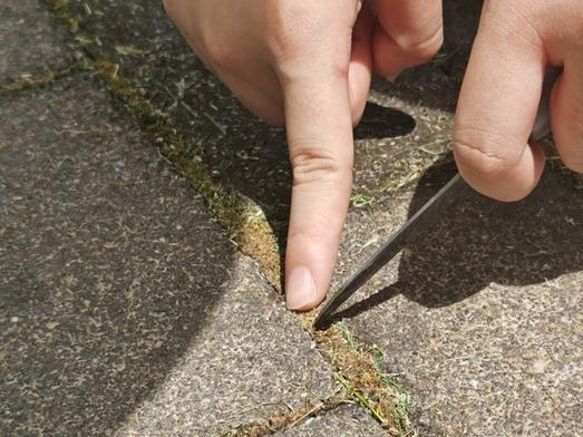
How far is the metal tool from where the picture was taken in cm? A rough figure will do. 39 centimetres
